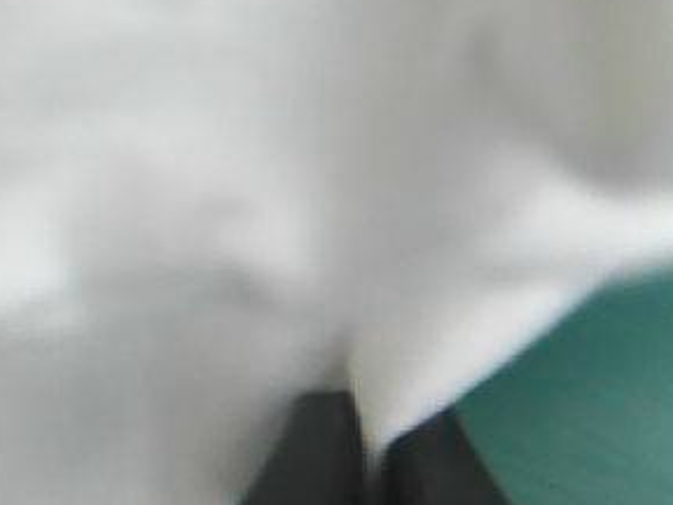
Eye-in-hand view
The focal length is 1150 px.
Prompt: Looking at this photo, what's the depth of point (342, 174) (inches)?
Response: That's 5.2 in.

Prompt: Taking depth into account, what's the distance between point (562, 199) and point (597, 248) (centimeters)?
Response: It comes to 0.8 cm.

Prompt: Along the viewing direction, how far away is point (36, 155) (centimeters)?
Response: Roughly 13.1 cm.

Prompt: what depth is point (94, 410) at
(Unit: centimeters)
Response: Approximately 14.2 cm.

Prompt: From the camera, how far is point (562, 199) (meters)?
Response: Estimated at 0.134 m.

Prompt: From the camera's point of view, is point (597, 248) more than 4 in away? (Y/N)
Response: Y

